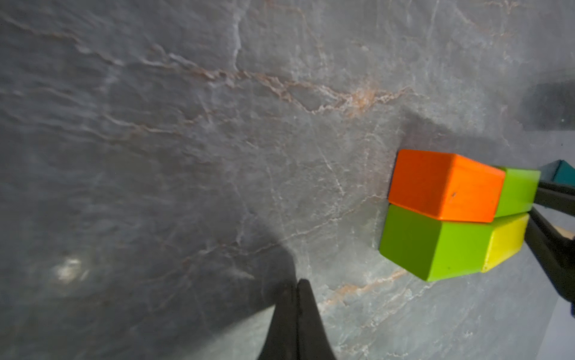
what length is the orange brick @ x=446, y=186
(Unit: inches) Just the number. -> 2.4
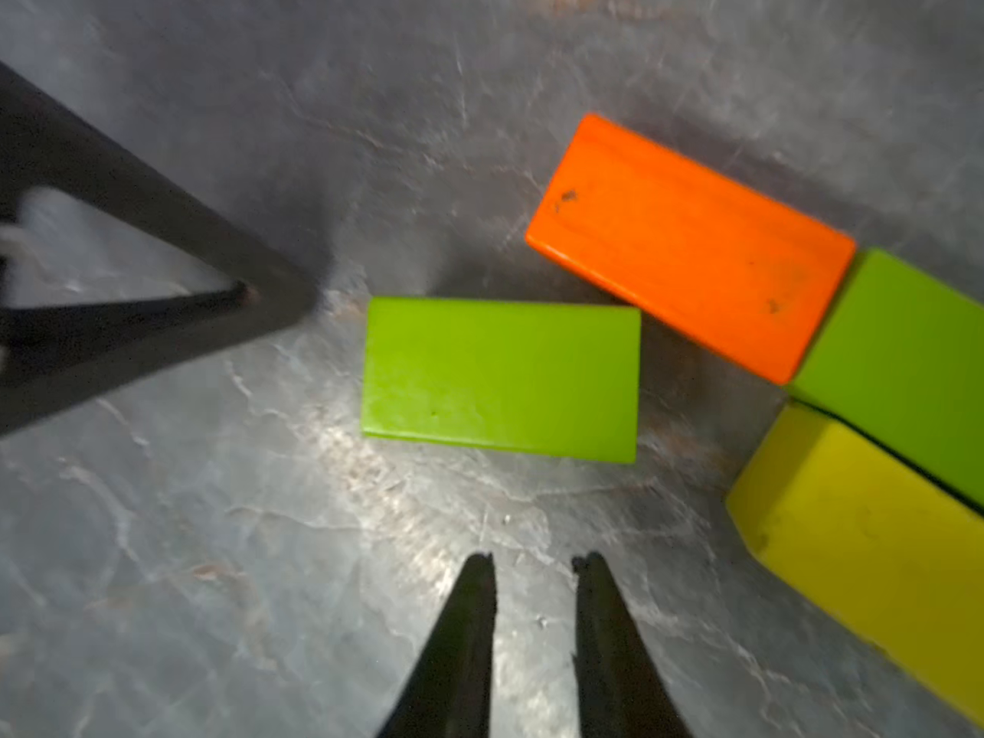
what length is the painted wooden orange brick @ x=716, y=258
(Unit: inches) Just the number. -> 2.2
